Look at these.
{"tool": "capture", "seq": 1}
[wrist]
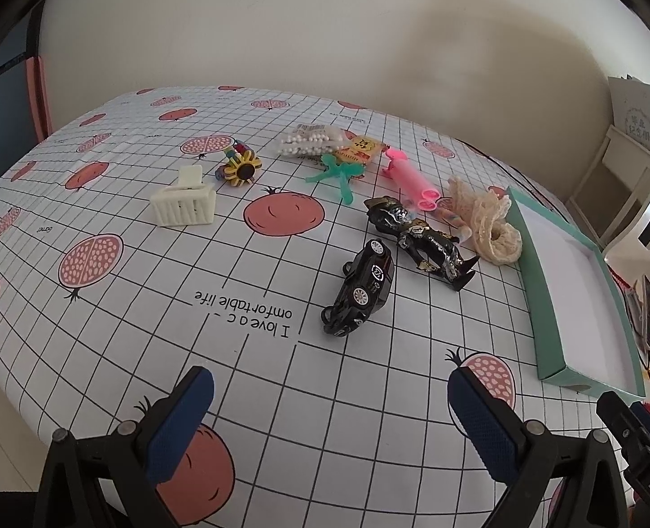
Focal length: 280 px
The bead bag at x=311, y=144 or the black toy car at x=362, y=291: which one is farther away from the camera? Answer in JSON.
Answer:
{"result": "bead bag"}
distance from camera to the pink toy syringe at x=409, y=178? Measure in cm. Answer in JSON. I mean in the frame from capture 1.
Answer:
{"result_cm": 24.6}
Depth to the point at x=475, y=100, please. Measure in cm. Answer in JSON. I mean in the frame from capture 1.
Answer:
{"result_cm": 51.9}
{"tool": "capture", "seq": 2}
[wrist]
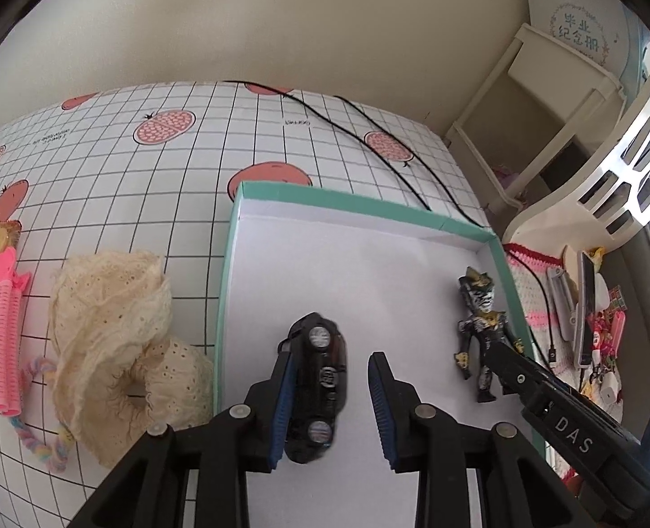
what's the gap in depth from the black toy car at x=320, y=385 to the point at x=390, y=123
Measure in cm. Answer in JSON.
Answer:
{"result_cm": 24.3}
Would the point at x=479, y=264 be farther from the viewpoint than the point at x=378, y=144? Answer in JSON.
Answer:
{"result": false}
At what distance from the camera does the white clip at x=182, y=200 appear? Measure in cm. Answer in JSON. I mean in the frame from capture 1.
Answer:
{"result_cm": 18.3}
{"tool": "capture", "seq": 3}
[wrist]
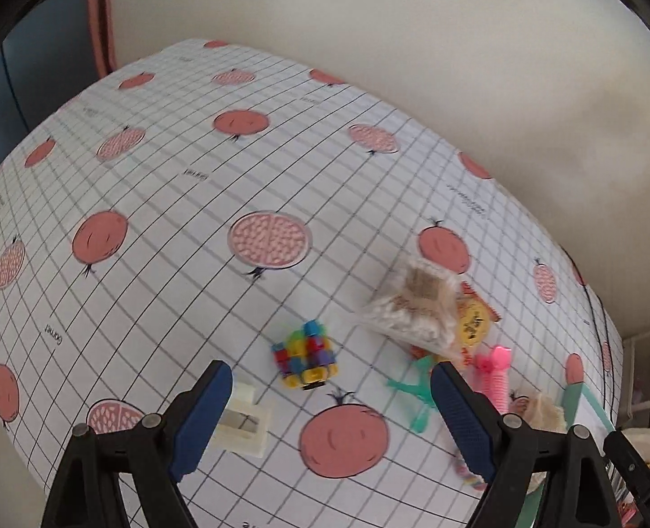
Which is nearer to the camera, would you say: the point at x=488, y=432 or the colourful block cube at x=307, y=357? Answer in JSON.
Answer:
{"result": "point at x=488, y=432"}
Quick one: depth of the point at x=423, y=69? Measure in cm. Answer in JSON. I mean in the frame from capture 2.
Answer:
{"result_cm": 38.7}
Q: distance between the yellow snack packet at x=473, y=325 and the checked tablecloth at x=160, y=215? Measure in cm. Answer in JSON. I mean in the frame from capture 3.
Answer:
{"result_cm": 30.1}
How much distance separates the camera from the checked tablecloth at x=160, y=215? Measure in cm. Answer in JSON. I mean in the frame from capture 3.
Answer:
{"result_cm": 22.3}
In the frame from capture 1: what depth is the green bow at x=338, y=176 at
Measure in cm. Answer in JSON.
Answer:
{"result_cm": 26.7}
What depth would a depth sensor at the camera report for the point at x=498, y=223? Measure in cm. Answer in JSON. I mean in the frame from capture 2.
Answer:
{"result_cm": 30.1}
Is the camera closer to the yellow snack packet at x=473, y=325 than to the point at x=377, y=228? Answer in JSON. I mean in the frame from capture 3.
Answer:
{"result": true}
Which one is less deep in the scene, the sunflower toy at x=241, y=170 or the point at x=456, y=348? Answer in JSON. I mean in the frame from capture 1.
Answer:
{"result": "point at x=456, y=348"}
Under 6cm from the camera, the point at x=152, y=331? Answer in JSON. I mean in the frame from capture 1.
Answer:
{"result": false}
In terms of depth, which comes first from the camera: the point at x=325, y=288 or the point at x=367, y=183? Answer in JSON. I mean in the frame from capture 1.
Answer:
{"result": "point at x=325, y=288"}
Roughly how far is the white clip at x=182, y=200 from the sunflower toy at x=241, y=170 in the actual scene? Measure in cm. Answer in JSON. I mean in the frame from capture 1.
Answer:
{"result_cm": 6.4}
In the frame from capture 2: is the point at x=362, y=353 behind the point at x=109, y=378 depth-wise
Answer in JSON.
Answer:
{"result": true}
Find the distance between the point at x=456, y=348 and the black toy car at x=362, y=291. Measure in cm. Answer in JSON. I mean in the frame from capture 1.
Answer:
{"result_cm": 8.0}
